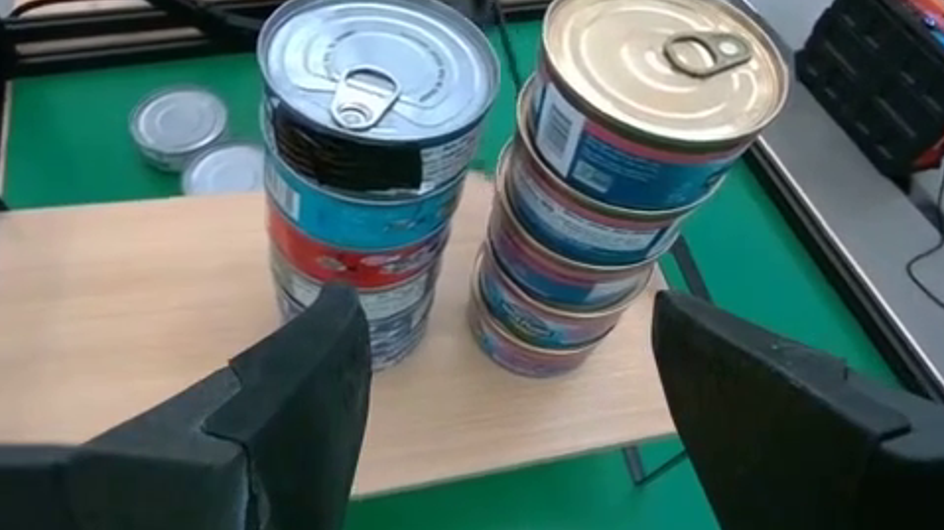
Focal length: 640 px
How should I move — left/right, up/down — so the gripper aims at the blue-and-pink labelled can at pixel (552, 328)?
Move the gripper 0.033 meters to the right and 0.111 meters down.
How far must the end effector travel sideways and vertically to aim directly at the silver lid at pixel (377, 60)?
Roughly 0.042 meters to the left and 0.023 meters up.
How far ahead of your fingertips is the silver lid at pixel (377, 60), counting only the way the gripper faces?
I'd say 0.137 meters.
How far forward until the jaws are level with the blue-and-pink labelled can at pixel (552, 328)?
That'd be 0.176 meters.
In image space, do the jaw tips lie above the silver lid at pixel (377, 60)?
No.
